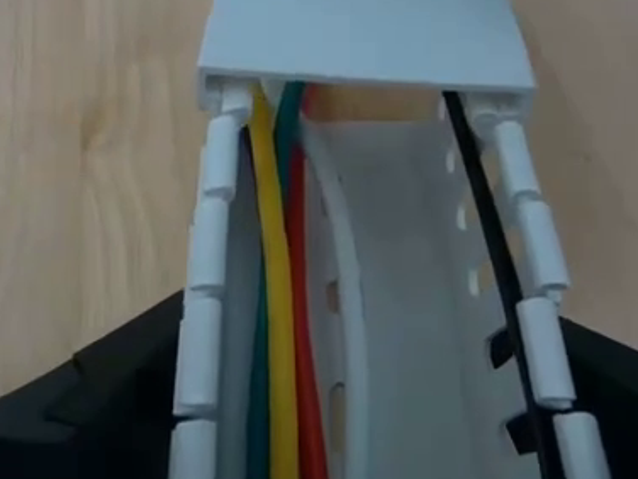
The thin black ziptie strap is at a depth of 89 millimetres.
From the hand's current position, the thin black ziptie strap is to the right.
